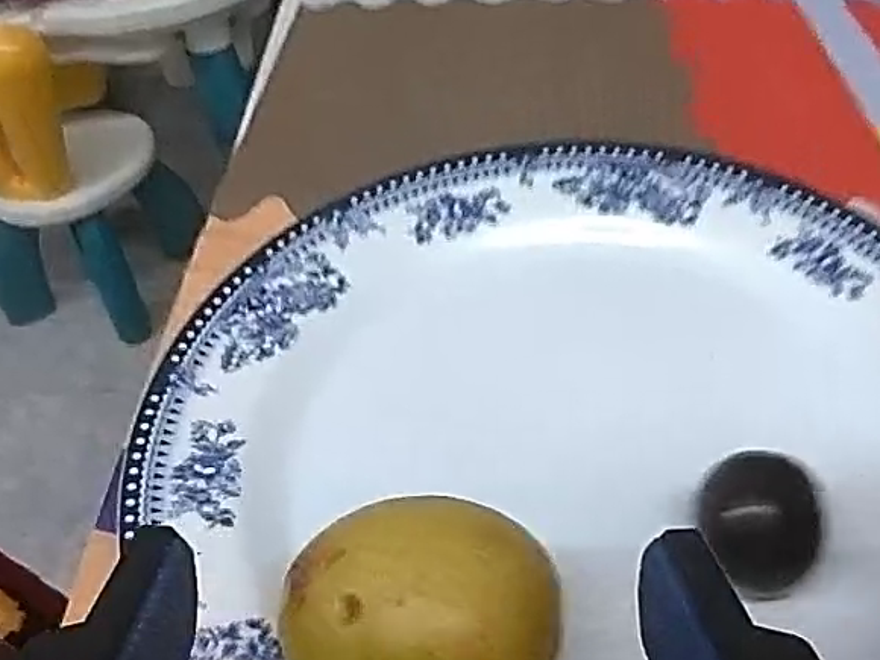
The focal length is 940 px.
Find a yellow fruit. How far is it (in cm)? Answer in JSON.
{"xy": [424, 609], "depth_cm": 13.7}
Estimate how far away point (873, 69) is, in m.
0.347
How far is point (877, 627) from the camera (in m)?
0.166
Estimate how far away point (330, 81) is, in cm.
35.9
